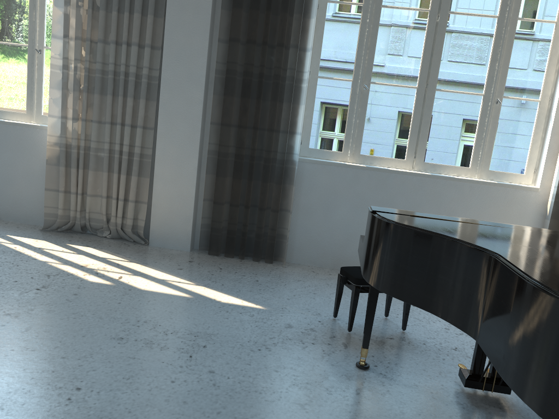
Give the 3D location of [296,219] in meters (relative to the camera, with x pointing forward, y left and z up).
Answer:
(4.18, -0.14, -0.03)

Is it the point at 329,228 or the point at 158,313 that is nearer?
the point at 158,313

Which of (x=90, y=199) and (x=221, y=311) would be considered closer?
(x=221, y=311)

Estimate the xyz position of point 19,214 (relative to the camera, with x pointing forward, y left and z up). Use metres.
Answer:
(4.49, 2.41, 0.01)

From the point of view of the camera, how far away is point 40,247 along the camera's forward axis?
3805 millimetres

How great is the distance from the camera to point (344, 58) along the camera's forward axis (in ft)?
13.2

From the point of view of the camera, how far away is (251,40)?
386 cm

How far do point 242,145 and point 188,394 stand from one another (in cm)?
239

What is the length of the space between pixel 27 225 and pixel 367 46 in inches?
134

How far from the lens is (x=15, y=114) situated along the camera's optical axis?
4443mm

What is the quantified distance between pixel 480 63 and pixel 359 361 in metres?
2.73

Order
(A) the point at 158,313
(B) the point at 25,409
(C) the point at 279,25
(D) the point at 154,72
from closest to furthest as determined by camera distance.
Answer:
(B) the point at 25,409, (A) the point at 158,313, (C) the point at 279,25, (D) the point at 154,72

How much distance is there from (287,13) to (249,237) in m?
1.86

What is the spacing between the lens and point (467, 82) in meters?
3.94

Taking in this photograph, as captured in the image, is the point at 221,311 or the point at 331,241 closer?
the point at 221,311

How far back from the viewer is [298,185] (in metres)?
4.13

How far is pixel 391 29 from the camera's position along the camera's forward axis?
3.94 m

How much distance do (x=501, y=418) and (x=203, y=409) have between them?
1298 millimetres

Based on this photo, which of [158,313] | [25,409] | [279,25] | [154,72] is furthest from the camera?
[154,72]

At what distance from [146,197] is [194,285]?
1179 millimetres

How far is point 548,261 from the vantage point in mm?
1497

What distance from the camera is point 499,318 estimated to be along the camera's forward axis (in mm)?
1420

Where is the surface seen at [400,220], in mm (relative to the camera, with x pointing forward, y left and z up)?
(1996, -498, -19)
